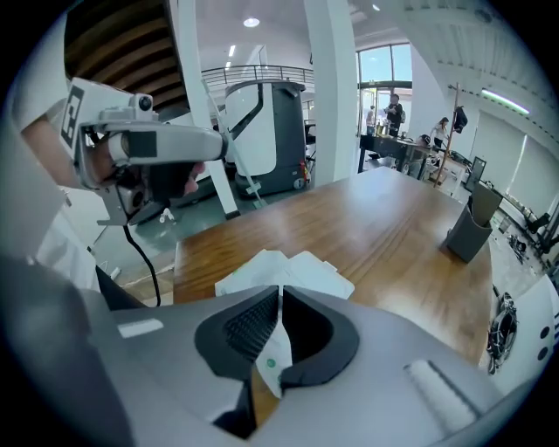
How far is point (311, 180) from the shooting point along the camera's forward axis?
4.411 feet

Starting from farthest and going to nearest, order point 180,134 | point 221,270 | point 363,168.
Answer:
point 363,168, point 221,270, point 180,134

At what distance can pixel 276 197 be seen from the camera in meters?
1.24

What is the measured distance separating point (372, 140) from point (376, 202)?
1.08 meters

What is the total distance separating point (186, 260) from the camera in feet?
0.82

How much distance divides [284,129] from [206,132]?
1161mm

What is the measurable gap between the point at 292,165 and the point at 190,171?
1.18 m

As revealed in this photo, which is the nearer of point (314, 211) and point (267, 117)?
point (314, 211)

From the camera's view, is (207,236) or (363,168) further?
(363,168)

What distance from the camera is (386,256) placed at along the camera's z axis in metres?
0.21

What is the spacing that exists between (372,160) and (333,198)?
264.8 centimetres

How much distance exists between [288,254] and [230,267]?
113 mm

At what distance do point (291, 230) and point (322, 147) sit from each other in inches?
34.94

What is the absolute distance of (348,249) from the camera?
0.24 metres

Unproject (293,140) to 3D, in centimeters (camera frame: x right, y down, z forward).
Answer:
(11.6, -72.0, 106.8)

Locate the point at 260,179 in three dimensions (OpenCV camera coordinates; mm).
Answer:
(-185, -386, 1167)

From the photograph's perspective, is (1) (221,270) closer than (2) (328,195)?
Yes

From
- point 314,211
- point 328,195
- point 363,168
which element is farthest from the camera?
point 363,168

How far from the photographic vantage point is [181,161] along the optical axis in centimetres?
8.5

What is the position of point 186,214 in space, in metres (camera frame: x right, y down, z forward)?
(-1.011, -0.077, 1.235)

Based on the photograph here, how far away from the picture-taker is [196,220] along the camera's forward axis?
3.718 ft

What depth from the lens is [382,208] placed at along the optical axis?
0.32 metres

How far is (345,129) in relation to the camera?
2.381ft
